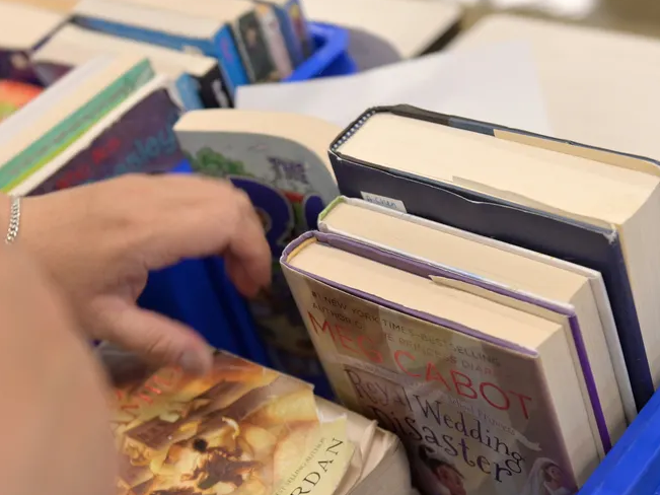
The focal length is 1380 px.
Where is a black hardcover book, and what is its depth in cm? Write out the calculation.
Position in the image: (503, 227)
Edge pixels: (345, 130), (642, 335)
Span in pixels = √((642 - 345)² + (335 - 130)²) = 361 px
Actual span ≈ 16.9 cm
Distance from the camera = focal length · actual span / span in pixels = 1380 · 16.9 / 361 = 64.6 cm
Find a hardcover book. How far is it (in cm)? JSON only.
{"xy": [542, 213], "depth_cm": 61.9}
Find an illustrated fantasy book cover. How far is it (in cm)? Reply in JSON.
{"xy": [448, 416], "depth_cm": 67.1}
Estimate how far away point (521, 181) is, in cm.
65.1
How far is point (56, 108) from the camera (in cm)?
93.5
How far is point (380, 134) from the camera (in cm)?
70.7
